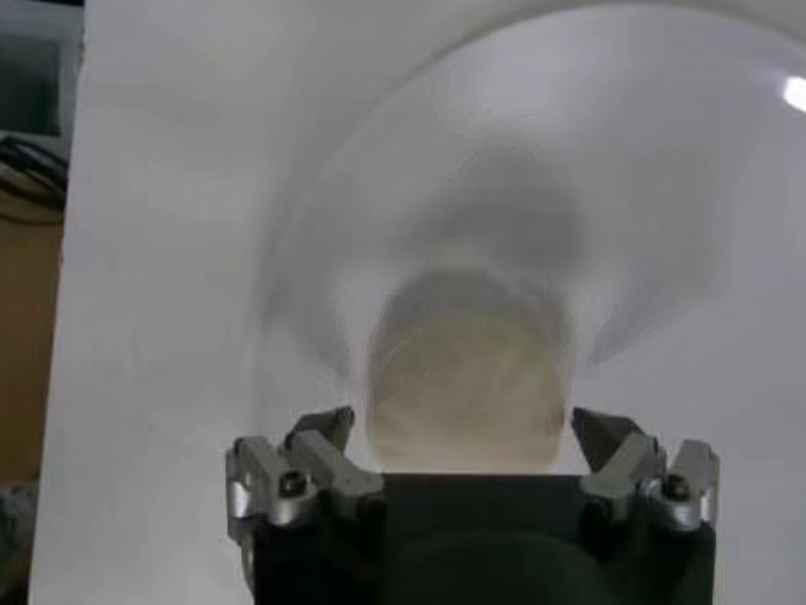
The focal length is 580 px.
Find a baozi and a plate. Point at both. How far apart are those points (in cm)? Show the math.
Baozi: pixel (466, 381), depth ≈ 26.0 cm
Plate: pixel (713, 223), depth ≈ 25.2 cm
Gap across the image ≈ 12.9 cm
Depth gap = 26.0 - 25.2 = 0.8 cm
Straight-line distance = √(gap across the image² + depth gap²) = √(12.9² + 0.8²) = 12.9 cm
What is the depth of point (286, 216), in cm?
25.1
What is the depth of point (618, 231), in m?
0.252
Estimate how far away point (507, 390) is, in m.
0.261
